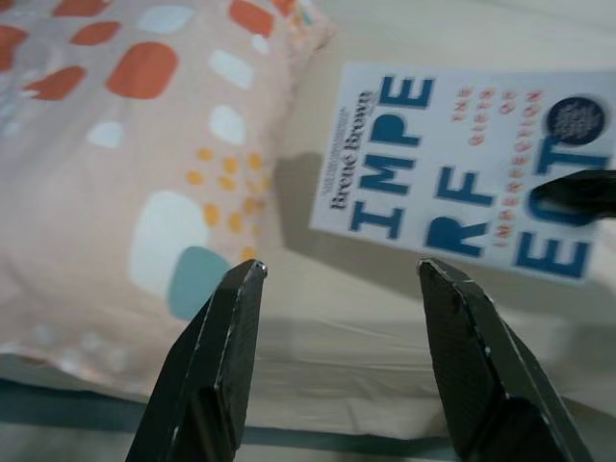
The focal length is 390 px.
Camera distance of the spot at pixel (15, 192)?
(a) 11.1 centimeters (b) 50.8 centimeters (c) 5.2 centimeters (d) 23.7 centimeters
d
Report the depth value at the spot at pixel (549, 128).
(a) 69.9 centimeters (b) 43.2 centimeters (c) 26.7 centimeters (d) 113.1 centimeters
c
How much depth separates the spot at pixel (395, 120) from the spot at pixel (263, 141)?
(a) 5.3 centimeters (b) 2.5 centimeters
a
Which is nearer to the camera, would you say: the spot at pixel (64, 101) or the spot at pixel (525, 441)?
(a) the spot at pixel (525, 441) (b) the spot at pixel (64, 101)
a
